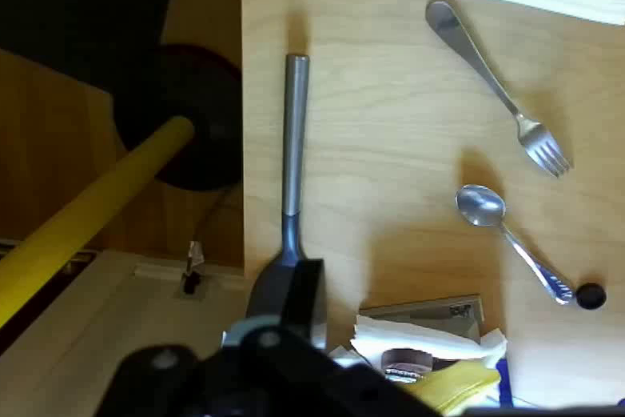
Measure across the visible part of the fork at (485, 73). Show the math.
Real size: about 21.0 cm
Opposite edges: (431, 2), (562, 174)
Size in pixels = sqrt((562 - 431)^2 + (174 - 2)^2) = 216 px
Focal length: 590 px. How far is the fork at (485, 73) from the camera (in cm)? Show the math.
Depth = focal length * real size / size in pixels = 590 * 21.0 / 216 = 57.4 cm
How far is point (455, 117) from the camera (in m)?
0.57
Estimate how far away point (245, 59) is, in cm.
55.9
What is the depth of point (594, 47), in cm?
53.1
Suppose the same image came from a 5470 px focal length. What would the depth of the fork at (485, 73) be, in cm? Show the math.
Depth = focal length * real size / size in pixels = 5470 * 21.0 / 216 = 531.8 cm
